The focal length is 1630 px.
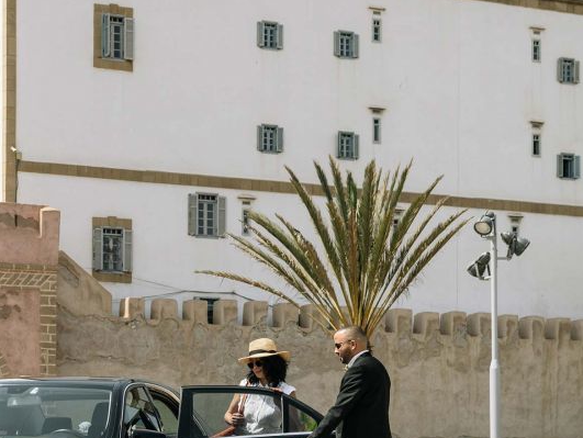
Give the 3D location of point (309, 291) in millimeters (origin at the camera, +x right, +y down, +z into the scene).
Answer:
(381, 1576, 35418)

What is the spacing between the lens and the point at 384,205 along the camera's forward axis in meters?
34.5

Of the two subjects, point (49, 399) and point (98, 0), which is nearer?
point (49, 399)

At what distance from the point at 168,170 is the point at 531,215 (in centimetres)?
1105

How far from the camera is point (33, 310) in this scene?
31.2 meters

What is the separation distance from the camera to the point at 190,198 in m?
39.8

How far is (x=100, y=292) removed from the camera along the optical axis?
33.0 meters

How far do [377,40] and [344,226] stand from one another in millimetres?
9928

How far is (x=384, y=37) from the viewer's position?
43.1m

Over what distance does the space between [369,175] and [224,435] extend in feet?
73.0

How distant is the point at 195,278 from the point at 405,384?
5.77 meters

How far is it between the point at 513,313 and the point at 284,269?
9.47 meters

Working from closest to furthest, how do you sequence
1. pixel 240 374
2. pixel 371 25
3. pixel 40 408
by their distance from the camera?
1. pixel 40 408
2. pixel 240 374
3. pixel 371 25

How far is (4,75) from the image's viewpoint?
37581 mm

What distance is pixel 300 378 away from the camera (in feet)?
119

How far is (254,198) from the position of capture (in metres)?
40.6

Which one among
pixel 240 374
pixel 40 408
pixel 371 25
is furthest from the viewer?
pixel 371 25

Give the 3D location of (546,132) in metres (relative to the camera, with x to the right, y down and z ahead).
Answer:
(7.07, -2.41, 45.48)

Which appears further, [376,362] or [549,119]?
[549,119]

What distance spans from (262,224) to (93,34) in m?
7.84

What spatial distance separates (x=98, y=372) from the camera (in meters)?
33.2

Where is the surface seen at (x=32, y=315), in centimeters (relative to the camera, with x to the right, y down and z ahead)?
(-498, 186, 3117)

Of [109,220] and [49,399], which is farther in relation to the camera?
[109,220]
